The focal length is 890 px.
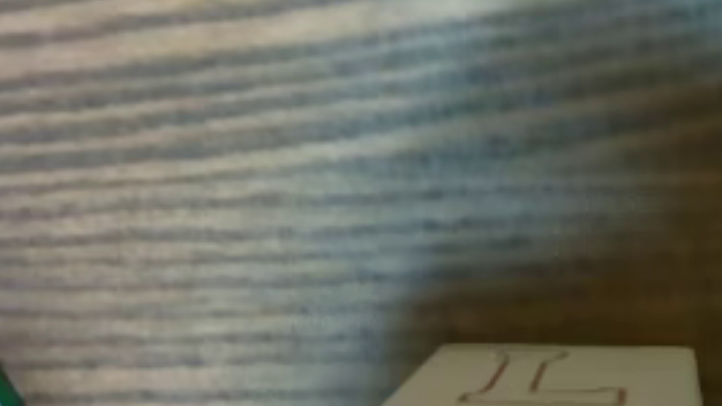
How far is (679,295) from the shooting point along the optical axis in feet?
0.33

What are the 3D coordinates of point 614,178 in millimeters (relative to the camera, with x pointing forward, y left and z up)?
(103, -30, 3)

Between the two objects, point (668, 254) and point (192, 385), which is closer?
point (668, 254)

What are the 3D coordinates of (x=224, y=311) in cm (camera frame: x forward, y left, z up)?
(12.1, 1.7, -1.4)

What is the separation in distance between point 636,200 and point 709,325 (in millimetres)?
17

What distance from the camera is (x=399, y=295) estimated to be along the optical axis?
11.3 cm

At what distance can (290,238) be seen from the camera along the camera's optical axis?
0.12m

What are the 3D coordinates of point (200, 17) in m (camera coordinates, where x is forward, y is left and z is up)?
(0.119, 0.020, 0.024)

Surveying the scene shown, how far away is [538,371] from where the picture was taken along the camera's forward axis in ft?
0.32

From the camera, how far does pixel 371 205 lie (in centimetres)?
11.3

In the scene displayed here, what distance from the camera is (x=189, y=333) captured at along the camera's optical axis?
12.3 centimetres

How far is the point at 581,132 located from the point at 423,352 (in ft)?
0.11

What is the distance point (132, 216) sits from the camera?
0.12 metres

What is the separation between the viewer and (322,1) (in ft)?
0.37

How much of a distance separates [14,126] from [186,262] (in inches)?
1.19

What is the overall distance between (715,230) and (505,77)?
3.1cm

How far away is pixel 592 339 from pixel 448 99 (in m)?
0.03

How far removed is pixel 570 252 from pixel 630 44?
0.03 m

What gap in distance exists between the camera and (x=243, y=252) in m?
0.12
